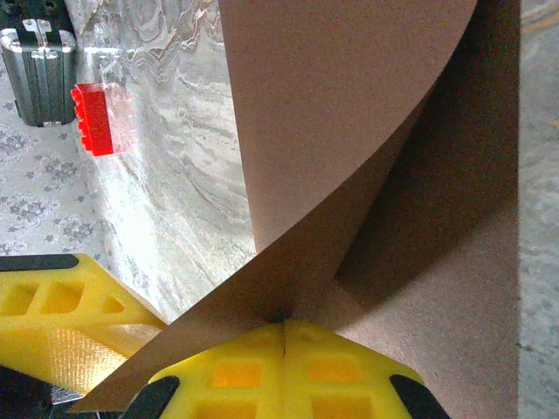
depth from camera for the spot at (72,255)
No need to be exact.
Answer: Around 11 centimetres.
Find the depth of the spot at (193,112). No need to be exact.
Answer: Around 17 centimetres.
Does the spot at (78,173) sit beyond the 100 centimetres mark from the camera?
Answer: Nope.
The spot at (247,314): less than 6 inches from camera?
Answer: Yep.
